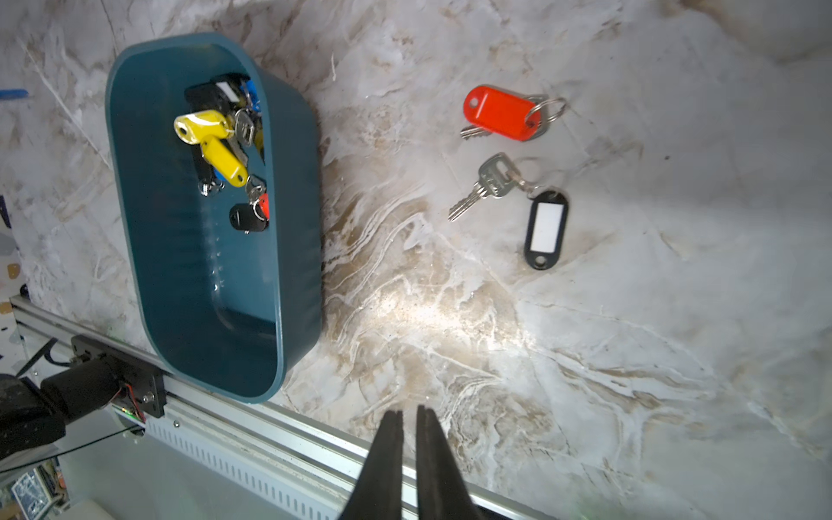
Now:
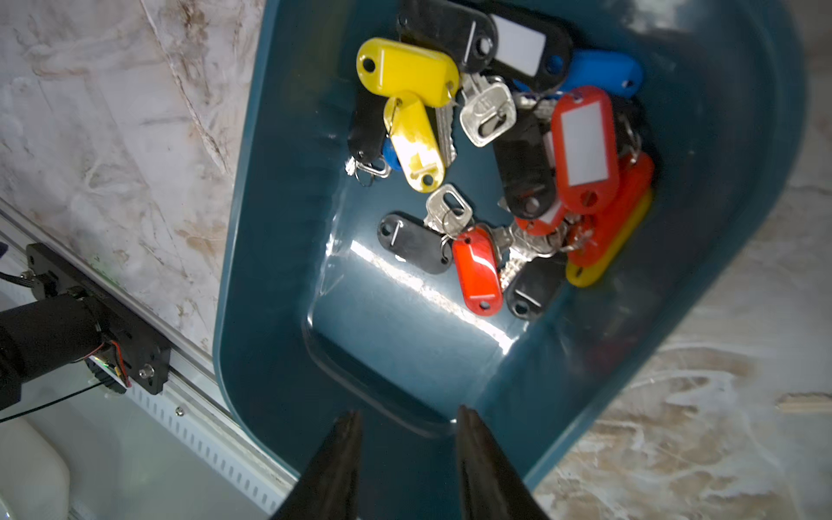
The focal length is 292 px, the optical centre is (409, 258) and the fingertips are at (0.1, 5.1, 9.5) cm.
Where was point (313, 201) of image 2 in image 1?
[188, 217]
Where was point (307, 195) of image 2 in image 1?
[178, 212]
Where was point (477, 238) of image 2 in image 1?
[264, 195]
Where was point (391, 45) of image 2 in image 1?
[188, 116]
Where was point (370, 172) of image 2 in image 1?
[216, 189]
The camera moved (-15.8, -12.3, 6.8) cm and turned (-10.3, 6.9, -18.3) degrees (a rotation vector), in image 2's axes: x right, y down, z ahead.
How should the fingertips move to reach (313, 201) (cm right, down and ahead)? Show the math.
Same point in image 1: (188, 217)
Lens distortion: small
Corrected for the turn = (188, 217) rotated by (10.3, -6.9, 18.3) degrees = (147, 67)
Shift in x = 147 − 313 = -166 px
Pixels from centre = 147 − 409 = -262 px
Depth = (focal length × move right − pixels from centre × move ahead) ÷ shift = (292 × (-15.8) − (-262) × 6.8) ÷ (-166) = (-4613.6 − (-1781.6)) ÷ (-166) = -2832 ÷ (-166) = 17.1 cm
Right of the camera ≈ -5.6 cm
Down from the camera ≈ -3.1 cm
From the fingertips = (right, down, depth) − fingertips = (-5.6, -3.1, 17.1) − (0.1, 5.1, 9.5) = (-5.7, -8.2, 7.6) cm
If I closed now, would that point be between the fingertips? no
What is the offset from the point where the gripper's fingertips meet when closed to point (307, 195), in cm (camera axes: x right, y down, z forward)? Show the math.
Same point in image 1: (178, 212)
Lens distortion: small
Corrected for the turn = (178, 212) rotated by (10.3, -6.9, 18.3) degrees = (135, 56)
Shift in x = 135 − 307 = -172 px
Pixels from centre = 135 − 409 = -274 px
Depth = (focal length × move right − pixels from centre × move ahead) ÷ shift = (292 × (-15.8) − (-274) × 6.8) ÷ (-172) = (-4613.6 − (-1863.2)) ÷ (-172) = -2750.4 ÷ (-172) = 16.0 cm
Right of the camera ≈ -5.6 cm
Down from the camera ≈ -3.2 cm
From the fingertips = (right, down, depth) − fingertips = (-5.6, -3.2, 16.0) − (0.1, 5.1, 9.5) = (-5.7, -8.3, 6.5) cm
If I closed now, would that point be between the fingertips? no
